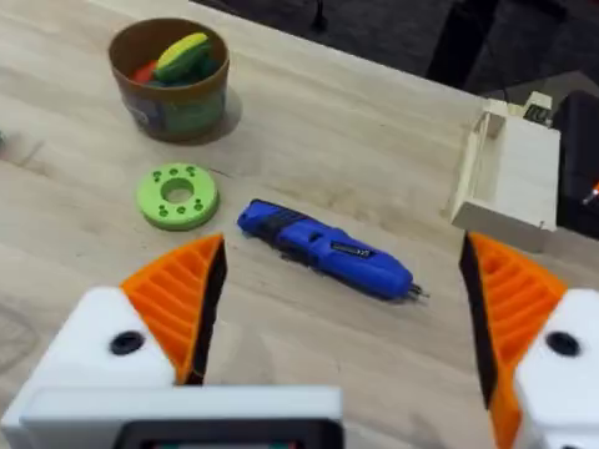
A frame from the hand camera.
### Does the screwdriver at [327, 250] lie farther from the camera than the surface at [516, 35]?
No

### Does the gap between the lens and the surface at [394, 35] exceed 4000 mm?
No

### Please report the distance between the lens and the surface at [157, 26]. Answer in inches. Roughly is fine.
24 in

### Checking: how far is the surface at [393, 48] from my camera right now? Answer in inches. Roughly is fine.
93 in

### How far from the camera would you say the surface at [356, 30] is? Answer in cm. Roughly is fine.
241 cm

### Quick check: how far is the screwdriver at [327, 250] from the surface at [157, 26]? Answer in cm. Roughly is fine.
37 cm

